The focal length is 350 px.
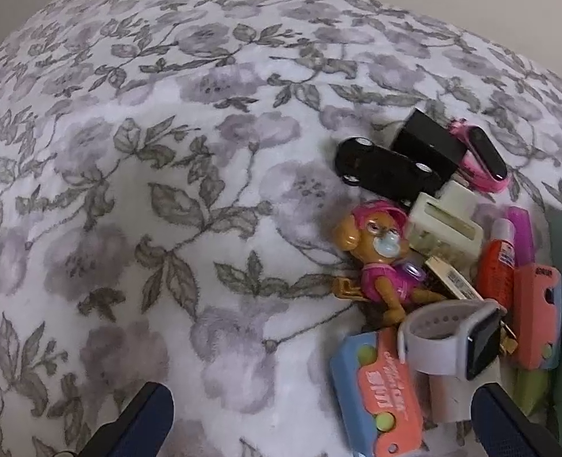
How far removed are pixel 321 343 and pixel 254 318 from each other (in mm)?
42

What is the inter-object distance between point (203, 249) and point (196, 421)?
0.106 m

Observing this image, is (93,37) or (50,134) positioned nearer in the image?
(50,134)

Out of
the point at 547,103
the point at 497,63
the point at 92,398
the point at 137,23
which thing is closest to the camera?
the point at 92,398

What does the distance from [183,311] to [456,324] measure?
0.507 ft

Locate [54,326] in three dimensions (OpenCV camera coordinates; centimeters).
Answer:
(-15.5, 5.8, 19.7)

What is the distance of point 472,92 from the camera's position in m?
0.317

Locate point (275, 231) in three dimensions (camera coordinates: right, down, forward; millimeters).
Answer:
(-3, 2, 231)

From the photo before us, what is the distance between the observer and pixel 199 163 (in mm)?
261

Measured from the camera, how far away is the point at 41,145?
11.10 inches

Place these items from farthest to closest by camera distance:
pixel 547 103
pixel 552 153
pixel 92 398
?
pixel 547 103 → pixel 552 153 → pixel 92 398

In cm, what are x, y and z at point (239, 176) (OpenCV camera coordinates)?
(-3.1, -3.8, 25.4)

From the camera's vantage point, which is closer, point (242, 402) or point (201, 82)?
point (242, 402)

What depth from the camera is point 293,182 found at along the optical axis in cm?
25.1

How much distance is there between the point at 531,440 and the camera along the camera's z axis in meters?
0.060

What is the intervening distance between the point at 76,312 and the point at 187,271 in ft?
0.274

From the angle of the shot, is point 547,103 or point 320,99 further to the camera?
point 547,103

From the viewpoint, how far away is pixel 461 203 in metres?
0.217

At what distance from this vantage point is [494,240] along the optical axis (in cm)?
21.5

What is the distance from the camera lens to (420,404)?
0.568ft

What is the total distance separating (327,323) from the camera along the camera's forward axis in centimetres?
20.0

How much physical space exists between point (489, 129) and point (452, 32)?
8.46 inches

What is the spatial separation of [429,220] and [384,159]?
0.053 m
